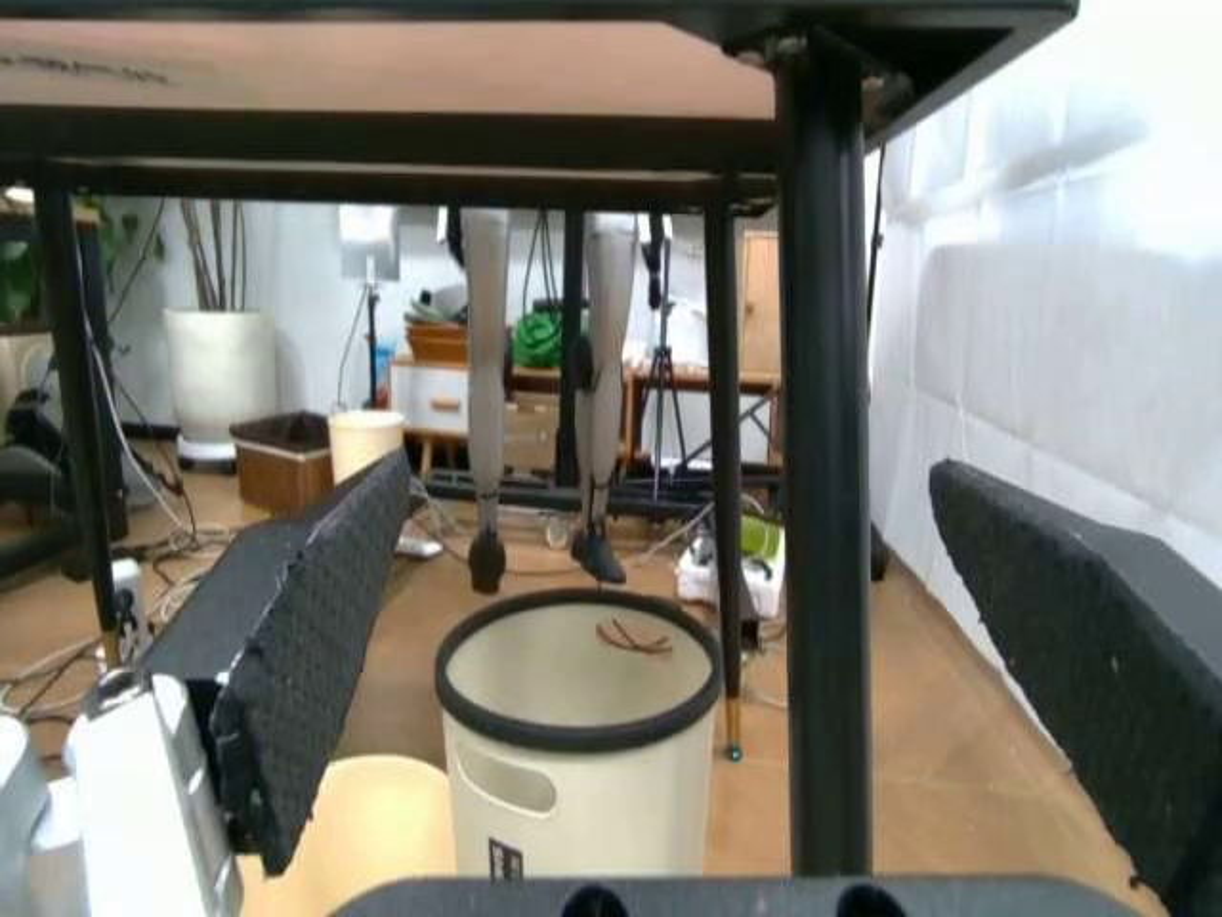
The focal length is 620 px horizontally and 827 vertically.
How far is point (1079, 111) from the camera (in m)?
1.052
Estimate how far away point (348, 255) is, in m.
2.180
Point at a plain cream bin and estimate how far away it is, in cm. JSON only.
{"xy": [575, 807], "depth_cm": 40.0}
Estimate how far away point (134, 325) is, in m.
2.857
